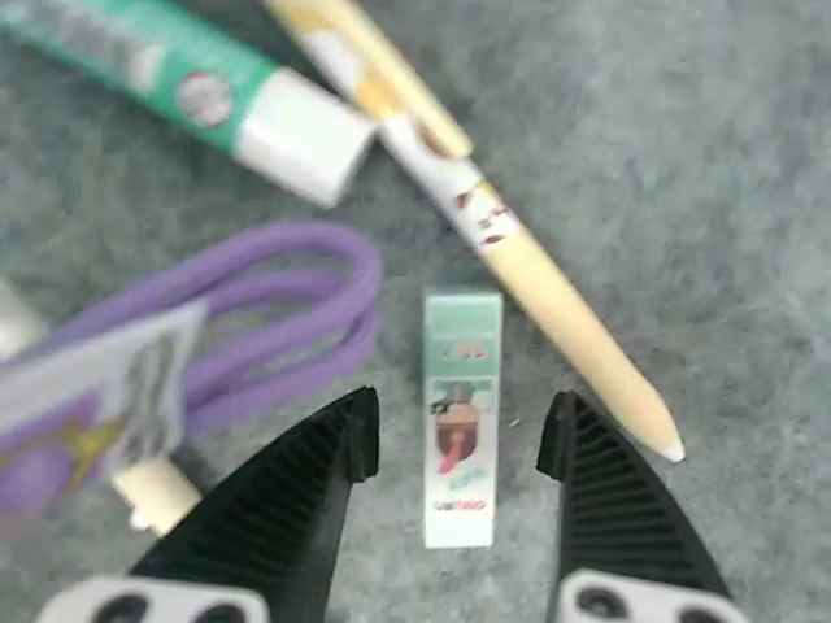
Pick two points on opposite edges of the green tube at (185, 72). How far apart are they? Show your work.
Physical span ~ 2.0 cm
Endpoints: (161, 115), (212, 26)
Span in the image = sqrt((212 - 161)**2 + (115 - 26)**2) = 103 px
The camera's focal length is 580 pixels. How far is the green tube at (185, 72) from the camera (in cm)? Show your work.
Depth = focal length * physical span / span in the image = 580 * 2.0 / 103 = 11.3 cm
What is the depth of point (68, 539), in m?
0.151
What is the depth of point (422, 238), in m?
0.134
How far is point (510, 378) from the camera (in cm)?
14.1
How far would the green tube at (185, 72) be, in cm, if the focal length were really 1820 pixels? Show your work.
Depth = focal length * physical span / span in the image = 1820 * 2.0 / 103 = 35.3 cm
